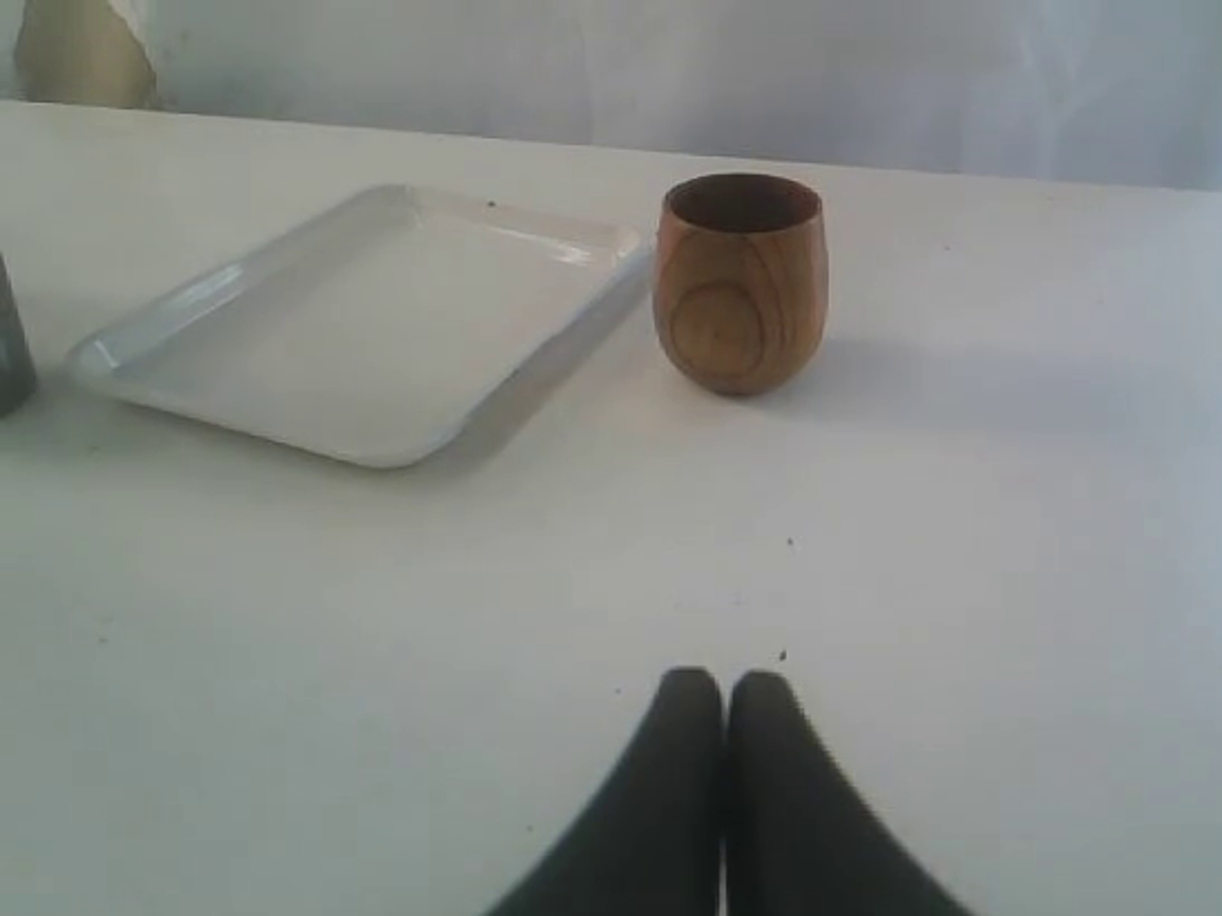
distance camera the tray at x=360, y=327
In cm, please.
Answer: 53 cm
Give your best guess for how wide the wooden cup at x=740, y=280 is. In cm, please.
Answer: 7 cm
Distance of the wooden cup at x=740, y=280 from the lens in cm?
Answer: 44 cm
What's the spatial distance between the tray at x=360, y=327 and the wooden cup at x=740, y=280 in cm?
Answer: 20 cm
